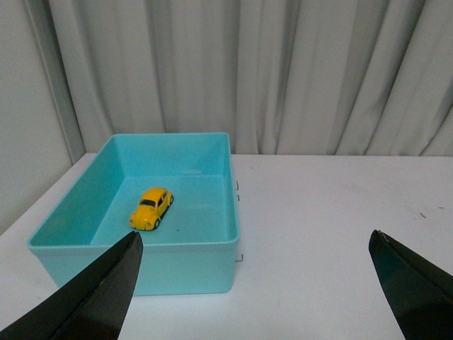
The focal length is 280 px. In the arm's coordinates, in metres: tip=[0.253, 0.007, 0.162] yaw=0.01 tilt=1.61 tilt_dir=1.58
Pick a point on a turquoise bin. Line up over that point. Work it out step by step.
Turquoise bin: pixel (213, 265)
Going straight down, the gripper lands: below the picture
Offset right in the picture ≈ -0.020 m
Offset up in the picture ≈ 0.165 m
Picture right, in the arm's axes = (cos(yaw), sin(yaw)) = (cos(0.01), sin(0.01)) = (1.000, 0.010)
Picture up, in the arm's axes = (-sin(yaw), cos(yaw)) = (-0.010, 1.000)
Move = offset right × picture right + offset up × picture up = -0.020 × (1.000, 0.010) + 0.165 × (-0.010, 1.000) = (-0.022, 0.165) m
Target = tip + move = (0.253, 0.007) + (-0.022, 0.165) = (0.231, 0.172) m
Length of the move = √((-0.022)² + 0.165²) = 0.166 m
Lined up already (within 0.02 m)? 0.166 ≥ 0.02, so no
